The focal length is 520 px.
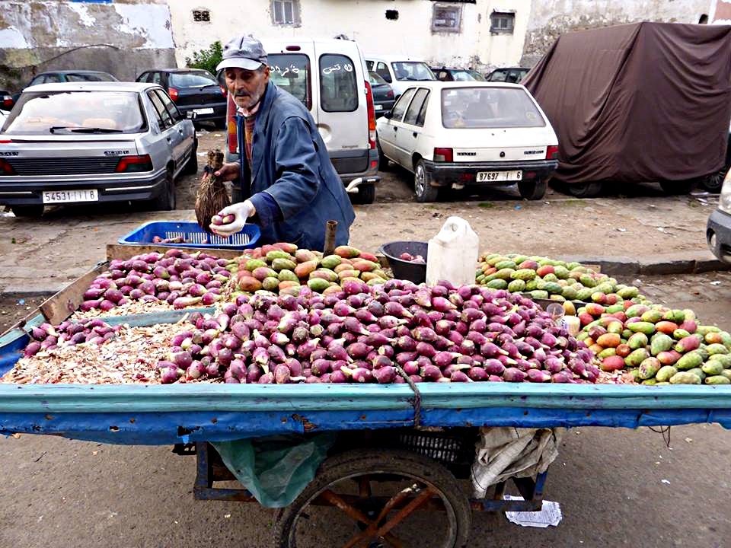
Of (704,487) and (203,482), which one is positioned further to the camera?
(704,487)

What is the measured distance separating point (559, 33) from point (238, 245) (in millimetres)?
22349

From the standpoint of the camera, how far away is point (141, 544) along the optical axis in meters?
2.45

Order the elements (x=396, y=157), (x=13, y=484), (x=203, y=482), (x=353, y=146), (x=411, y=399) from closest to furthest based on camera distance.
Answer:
(x=411, y=399)
(x=203, y=482)
(x=13, y=484)
(x=353, y=146)
(x=396, y=157)

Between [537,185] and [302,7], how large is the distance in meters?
15.6

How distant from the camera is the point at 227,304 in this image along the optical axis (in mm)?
2361

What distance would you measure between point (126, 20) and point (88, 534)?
19.9m

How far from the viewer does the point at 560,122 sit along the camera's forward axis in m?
9.04

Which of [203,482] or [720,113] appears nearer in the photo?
[203,482]

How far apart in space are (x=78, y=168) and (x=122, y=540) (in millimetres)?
5421

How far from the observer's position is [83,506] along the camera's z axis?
264cm

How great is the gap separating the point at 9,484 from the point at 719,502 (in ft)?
12.3

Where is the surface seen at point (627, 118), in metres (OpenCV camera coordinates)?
(3.91, -2.32, 7.80)

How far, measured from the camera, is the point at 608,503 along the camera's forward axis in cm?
276

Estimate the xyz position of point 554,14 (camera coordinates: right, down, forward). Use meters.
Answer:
(7.91, -10.84, 21.88)

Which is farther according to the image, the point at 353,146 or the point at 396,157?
the point at 396,157

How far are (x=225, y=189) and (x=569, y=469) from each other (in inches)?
108

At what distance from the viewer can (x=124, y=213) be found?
7.42 m

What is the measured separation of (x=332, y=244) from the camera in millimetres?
2930

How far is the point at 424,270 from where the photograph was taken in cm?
295

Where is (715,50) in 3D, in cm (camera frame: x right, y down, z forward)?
(525, -335, 785)

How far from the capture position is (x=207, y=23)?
1917 cm

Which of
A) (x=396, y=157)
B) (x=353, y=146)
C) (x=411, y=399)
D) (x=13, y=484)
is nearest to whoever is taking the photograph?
(x=411, y=399)
